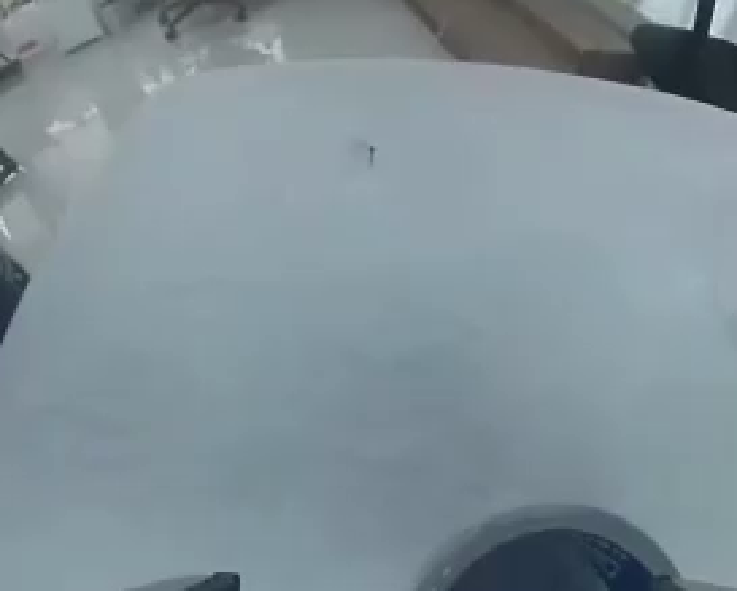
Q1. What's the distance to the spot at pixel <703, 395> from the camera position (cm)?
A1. 15.4 cm.

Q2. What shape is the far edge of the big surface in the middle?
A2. Its far edge is gently curved, with a rounded corner on the left.

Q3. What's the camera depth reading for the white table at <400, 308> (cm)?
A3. 20.1 cm.

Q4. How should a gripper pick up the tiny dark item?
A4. Gently, with a precise fingertip pinch.

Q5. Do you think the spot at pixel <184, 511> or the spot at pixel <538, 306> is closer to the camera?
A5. The spot at pixel <184, 511>.

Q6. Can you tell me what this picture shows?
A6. A pale, nearly empty tabletop holds one tiny dark upright object, with a shiny floor and a wheeled chair base behind it and dark gripper parts along the bottom edge.

